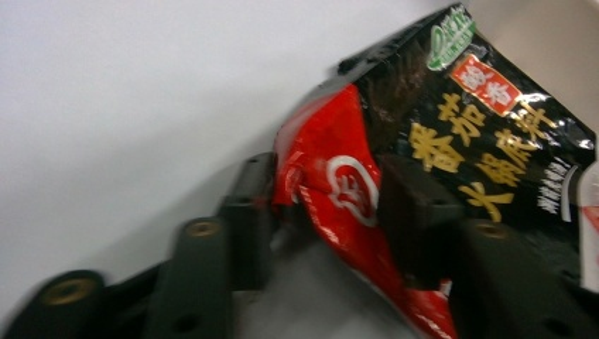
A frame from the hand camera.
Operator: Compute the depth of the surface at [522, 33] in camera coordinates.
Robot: 17.2 cm.
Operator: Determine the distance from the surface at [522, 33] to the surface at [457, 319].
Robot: 17.9 cm.
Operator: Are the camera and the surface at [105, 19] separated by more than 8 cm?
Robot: Yep.
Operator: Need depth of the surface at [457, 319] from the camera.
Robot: 6.5 cm.
